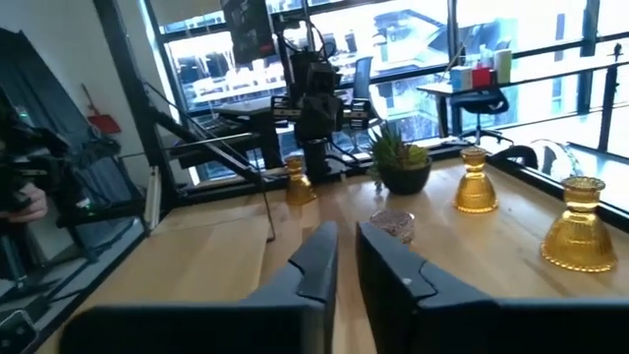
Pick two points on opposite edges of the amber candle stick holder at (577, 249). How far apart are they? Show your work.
Actual size ≈ 10.3 cm
Edge pixels: (578, 177), (578, 270)
Size in pixels = 270 - 177 = 93 px
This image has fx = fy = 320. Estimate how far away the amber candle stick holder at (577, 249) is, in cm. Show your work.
Distance = focal length × actual size / size in pixels = 320 × 10.3 / 93 = 35.4 cm
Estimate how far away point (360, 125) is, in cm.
60.1
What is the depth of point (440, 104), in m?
2.702
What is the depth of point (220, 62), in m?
3.377
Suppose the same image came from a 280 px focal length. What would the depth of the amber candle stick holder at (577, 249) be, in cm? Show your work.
Distance = focal length × actual size / size in pixels = 280 × 10.3 / 93 = 31.0 cm
